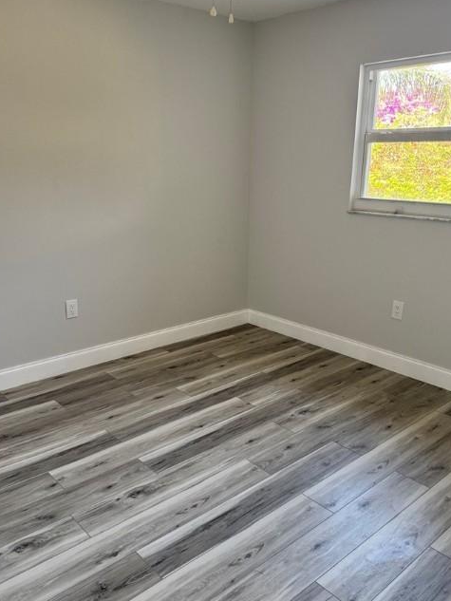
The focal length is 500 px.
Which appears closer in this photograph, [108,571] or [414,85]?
[108,571]

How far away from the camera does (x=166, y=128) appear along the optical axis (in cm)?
351

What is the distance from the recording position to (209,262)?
4.00 m

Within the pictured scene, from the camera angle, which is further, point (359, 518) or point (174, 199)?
point (174, 199)

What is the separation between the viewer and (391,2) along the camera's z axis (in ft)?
9.74

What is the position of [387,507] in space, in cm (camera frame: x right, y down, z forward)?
(68, 87, 206)

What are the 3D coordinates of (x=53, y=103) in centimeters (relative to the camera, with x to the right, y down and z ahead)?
(-100, -114, 296)

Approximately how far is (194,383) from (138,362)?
1.75ft

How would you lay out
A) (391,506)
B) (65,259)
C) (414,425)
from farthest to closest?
(65,259) > (414,425) > (391,506)

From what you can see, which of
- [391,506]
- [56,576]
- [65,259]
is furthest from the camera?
[65,259]

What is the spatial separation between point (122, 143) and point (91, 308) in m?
1.10

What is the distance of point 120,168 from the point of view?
10.9 ft

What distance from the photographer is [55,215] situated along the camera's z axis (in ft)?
10.2

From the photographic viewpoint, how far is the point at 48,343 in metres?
3.23

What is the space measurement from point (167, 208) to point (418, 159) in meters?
1.71

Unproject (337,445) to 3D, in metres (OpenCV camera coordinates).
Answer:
(0.57, 0.73, 2.51)

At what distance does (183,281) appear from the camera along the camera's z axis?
3.86 metres

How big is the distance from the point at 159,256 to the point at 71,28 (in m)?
1.50

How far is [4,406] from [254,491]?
61.9 inches

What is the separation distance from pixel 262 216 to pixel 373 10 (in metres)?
1.59

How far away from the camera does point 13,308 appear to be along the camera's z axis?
3.03m

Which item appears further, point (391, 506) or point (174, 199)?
point (174, 199)

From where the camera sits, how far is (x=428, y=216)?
302cm
